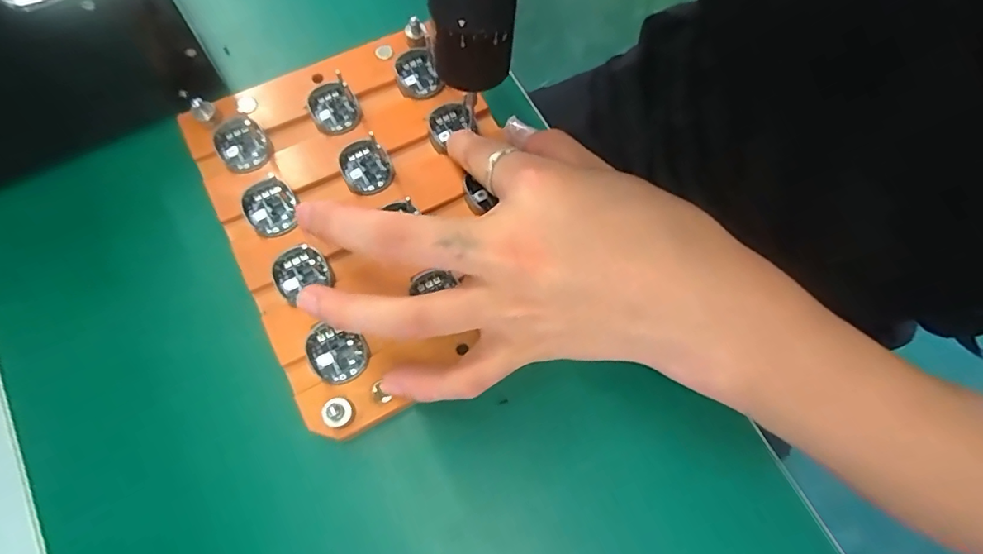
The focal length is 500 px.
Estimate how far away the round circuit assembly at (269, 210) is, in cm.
24.9
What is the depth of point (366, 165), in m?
0.26
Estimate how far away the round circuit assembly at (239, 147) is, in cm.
25.9
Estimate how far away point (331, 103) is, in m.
0.27
